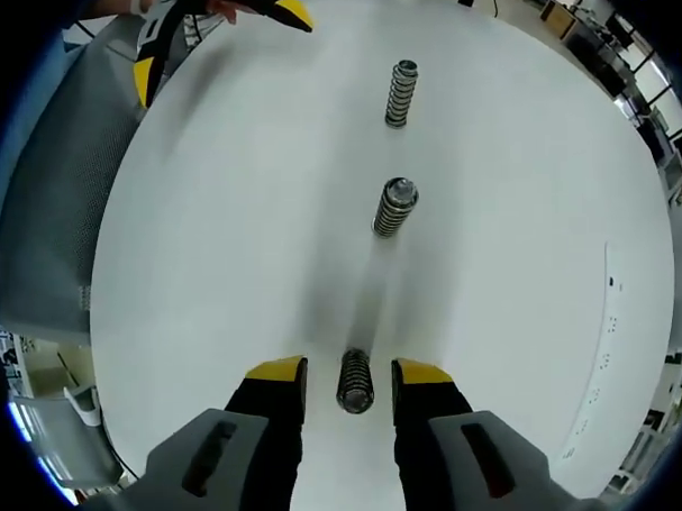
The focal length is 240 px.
The surface at x=219, y=346 nearer to the lens than the surface at x=272, y=99? Answer yes or no.
Answer: yes
How far away from the viewer does the surface at x=211, y=138 sit? I need it in cm. Roughly is fine. Write numbers in words.
Answer: seventeen centimetres
What distance separates the surface at x=330, y=220 from the camera? I need it in cm. Roughly is fine. Write numbers in words.
Answer: fifteen centimetres
